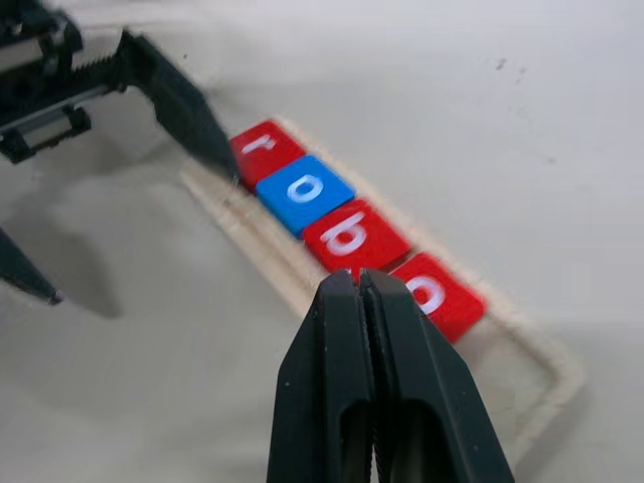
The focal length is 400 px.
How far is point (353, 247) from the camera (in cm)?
14.6
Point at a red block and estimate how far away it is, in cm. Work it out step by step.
Position in the image: (446, 301)
Opposite edges: (412, 258), (470, 326)
Apparent size = √((470 - 412)² + (326 - 258)²) = 89 px
Physical size ≈ 3.0 cm
Distance = focal length × physical size / apparent size = 400 × 3.0 / 89 = 13.5 cm
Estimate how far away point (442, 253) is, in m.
0.15
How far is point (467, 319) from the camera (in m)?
0.13
